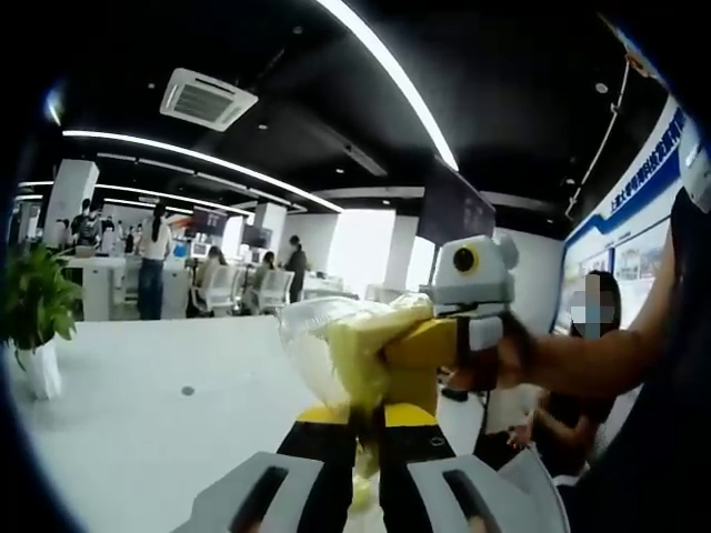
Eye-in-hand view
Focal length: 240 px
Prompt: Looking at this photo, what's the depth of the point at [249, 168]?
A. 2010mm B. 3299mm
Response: B.

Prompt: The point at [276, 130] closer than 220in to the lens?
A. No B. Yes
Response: B.

